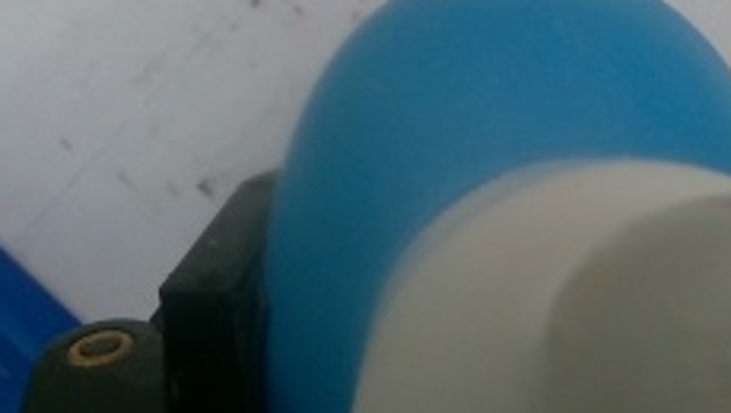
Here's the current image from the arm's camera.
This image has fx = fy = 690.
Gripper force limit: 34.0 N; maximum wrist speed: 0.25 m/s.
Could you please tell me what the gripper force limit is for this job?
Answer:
34.0 N
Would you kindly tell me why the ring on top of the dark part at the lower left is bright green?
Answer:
The ring isn't bright green; it is a brassy gold colour.
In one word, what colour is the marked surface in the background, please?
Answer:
White
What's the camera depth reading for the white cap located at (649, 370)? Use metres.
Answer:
0.053 metres.
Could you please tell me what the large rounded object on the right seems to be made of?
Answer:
Smooth plastic, it seems
